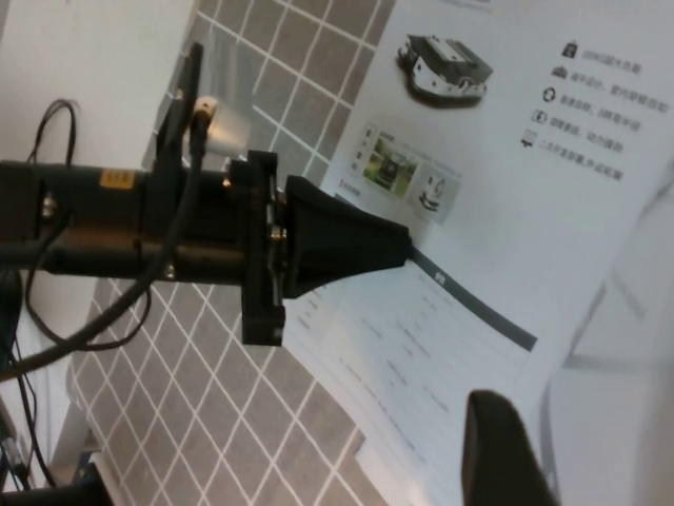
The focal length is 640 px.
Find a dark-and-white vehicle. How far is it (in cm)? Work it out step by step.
Position in the image: (443, 71)
Edge pixels: (437, 102), (449, 39)
Size in the image = sqrt((449 - 437)^2 + (102 - 39)^2) = 64 px
Real size: about 3.8 cm
Distance from the camera = focal length * real size / size in the image = 640 * 3.8 / 64 = 38.0 cm
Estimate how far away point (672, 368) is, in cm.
25.4
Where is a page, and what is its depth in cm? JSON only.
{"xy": [507, 132], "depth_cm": 32.5}
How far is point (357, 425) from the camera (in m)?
0.391
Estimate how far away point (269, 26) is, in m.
0.524
